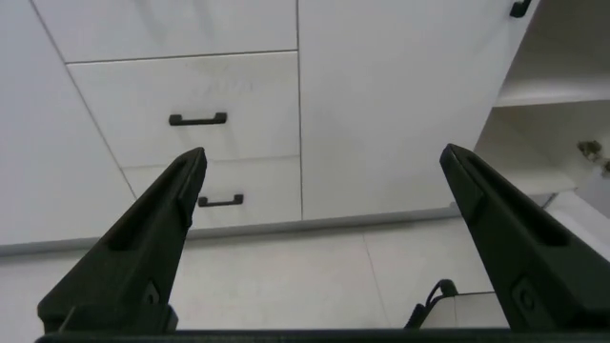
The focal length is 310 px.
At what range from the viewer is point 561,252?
7.8 cm

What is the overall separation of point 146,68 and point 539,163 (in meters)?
1.031

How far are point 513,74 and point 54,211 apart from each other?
3.591 feet

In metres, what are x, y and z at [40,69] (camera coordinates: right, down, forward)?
(-0.425, -0.173, 0.498)

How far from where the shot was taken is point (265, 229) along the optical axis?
858 mm

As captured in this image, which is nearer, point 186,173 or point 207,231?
point 186,173

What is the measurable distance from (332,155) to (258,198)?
198 mm

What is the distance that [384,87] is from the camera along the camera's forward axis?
56.9 centimetres

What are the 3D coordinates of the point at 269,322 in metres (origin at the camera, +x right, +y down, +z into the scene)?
(-0.080, 0.331, 0.706)

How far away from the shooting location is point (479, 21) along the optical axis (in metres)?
0.512

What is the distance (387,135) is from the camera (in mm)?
642

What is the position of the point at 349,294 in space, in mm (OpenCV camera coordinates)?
(108, 286, 752)

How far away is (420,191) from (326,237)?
27.9 centimetres

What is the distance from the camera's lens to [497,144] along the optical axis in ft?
3.119

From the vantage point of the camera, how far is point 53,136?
575 mm

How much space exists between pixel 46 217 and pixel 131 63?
17.65 inches

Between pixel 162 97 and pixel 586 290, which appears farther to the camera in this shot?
pixel 162 97

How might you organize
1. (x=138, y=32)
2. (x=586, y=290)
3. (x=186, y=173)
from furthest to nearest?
(x=138, y=32), (x=186, y=173), (x=586, y=290)

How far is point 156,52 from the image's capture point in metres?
0.495

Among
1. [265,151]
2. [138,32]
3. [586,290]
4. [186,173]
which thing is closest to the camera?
[586,290]

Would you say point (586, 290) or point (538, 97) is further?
point (538, 97)

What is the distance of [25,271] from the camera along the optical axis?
782 mm

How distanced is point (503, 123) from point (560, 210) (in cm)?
30.8
